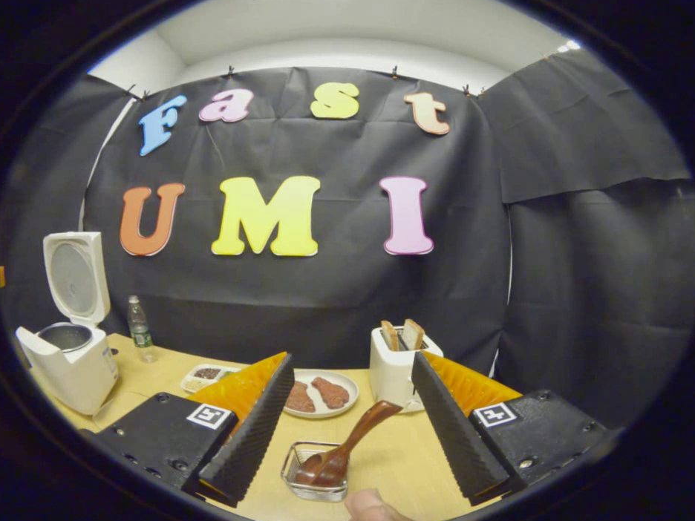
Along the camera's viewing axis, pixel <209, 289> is 68.4 cm out.
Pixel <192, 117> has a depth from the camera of 65.9 cm.
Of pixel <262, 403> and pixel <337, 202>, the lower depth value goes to pixel <262, 403>.
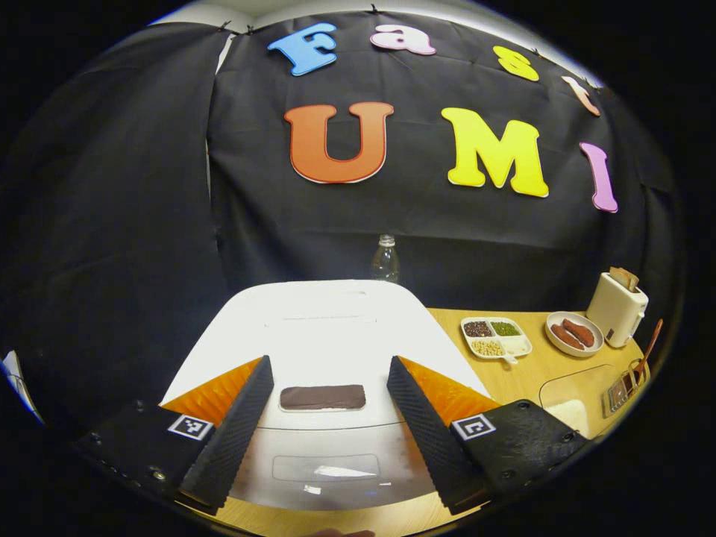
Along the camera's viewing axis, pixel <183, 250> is 52.3 cm out.
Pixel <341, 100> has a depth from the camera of 51.0 cm.
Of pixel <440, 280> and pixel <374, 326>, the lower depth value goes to pixel <374, 326>.
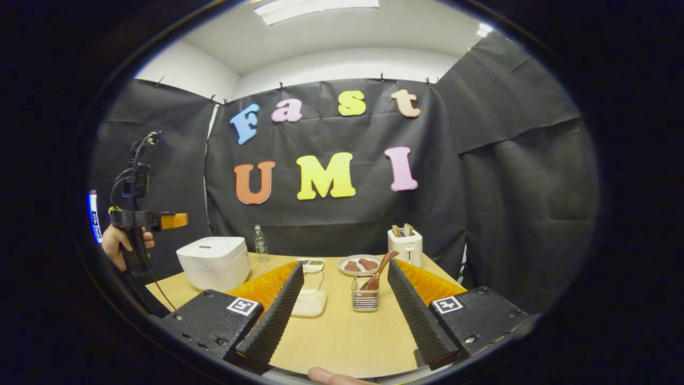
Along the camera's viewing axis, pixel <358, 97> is 106.0 cm out.
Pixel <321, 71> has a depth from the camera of 119.5 cm.
